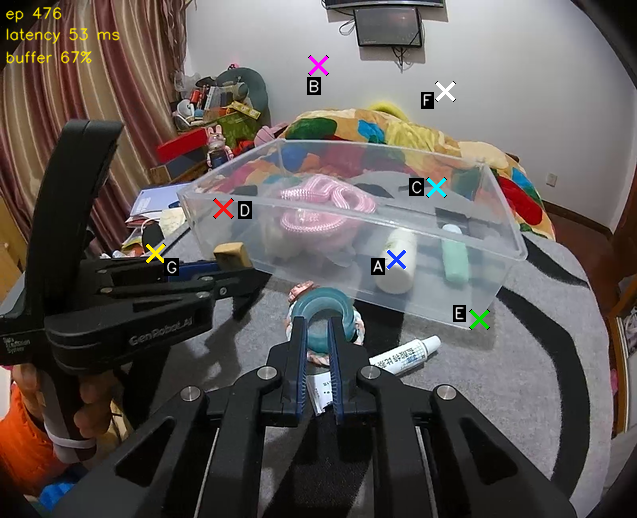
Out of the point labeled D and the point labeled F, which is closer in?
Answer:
The point labeled D.
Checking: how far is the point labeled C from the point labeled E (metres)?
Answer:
They're about 0.151 m apart.
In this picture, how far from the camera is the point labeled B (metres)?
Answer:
Its depth is about 1.265 m.
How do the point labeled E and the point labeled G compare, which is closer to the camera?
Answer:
Going with the point labeled E.
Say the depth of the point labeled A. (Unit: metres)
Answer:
Looks like 0.134 m.
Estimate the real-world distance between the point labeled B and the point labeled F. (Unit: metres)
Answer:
Looks like 0.859 m.
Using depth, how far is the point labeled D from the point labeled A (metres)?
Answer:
My estimate is 0.125 m.
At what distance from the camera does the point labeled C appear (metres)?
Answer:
The camera is 0.232 m from the point labeled C.
